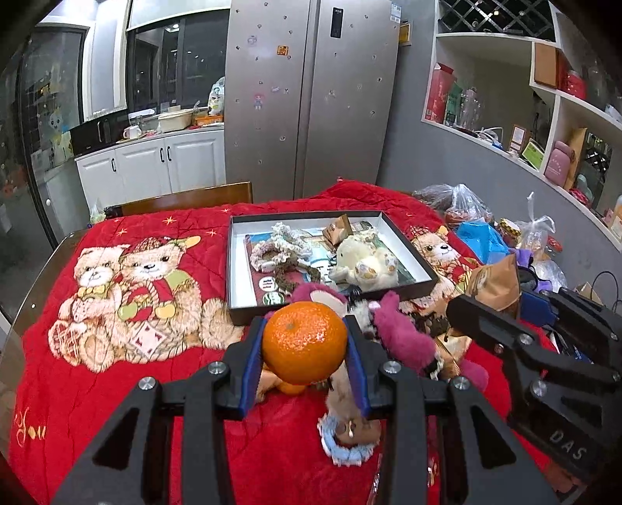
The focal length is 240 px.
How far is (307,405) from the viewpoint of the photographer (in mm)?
217

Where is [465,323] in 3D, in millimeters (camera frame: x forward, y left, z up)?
(95, -78, -31)

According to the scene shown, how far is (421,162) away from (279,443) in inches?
48.48

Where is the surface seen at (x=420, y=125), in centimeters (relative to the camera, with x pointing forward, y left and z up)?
(95.5, -57.9, 67.5)

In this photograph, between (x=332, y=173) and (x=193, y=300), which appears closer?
(x=193, y=300)

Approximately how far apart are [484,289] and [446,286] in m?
0.319

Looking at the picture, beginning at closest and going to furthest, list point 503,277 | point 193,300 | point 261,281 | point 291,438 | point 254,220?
point 503,277, point 291,438, point 193,300, point 261,281, point 254,220

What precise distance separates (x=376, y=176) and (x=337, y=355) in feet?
4.724

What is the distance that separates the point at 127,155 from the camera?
125.2 centimetres

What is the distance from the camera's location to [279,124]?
3.523ft

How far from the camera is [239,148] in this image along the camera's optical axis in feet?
3.664

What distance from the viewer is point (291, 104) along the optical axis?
3.329ft

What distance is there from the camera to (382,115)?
3.637ft

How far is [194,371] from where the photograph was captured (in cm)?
23.1

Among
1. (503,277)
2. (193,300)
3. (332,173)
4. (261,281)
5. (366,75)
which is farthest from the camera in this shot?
(332,173)

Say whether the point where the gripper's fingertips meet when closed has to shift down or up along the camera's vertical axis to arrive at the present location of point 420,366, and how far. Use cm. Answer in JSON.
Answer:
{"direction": "down", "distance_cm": 6.1}

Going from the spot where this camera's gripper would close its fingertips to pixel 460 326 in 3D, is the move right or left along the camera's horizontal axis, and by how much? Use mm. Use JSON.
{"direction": "right", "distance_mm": 77}

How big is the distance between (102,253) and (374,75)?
1.373 meters

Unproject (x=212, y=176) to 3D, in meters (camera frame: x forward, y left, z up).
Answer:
(1.559, 0.666, 0.600)

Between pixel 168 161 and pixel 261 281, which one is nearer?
pixel 261 281

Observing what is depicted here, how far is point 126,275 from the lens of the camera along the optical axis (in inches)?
12.92

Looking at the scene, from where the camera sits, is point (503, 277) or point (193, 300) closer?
point (503, 277)

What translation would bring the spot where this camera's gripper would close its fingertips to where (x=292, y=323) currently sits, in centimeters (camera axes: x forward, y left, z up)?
(-3.1, 0.5, 0.8)

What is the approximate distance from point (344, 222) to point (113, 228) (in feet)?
1.692

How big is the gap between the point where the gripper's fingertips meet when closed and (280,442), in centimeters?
15.4

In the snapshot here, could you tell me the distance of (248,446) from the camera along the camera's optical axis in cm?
17.5

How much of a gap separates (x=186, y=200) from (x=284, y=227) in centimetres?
36.6
